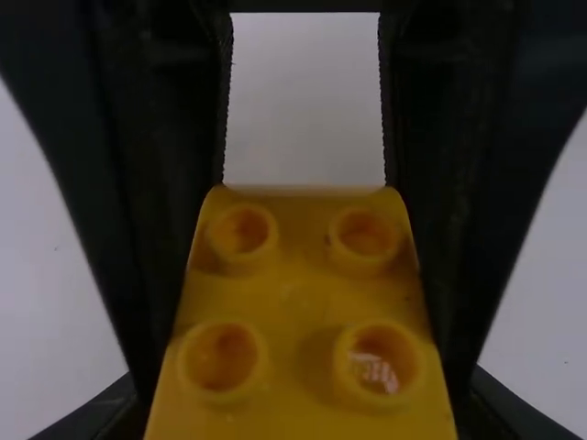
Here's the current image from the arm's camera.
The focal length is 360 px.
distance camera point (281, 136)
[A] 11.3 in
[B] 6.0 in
B
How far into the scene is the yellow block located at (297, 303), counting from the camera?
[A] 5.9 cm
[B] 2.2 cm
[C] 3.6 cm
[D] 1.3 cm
A
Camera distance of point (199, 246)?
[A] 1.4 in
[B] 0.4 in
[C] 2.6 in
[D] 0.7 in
C
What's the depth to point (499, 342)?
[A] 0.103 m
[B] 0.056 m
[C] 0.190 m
A
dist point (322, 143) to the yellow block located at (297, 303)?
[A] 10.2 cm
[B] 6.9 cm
A
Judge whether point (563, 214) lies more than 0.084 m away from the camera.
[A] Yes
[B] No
A
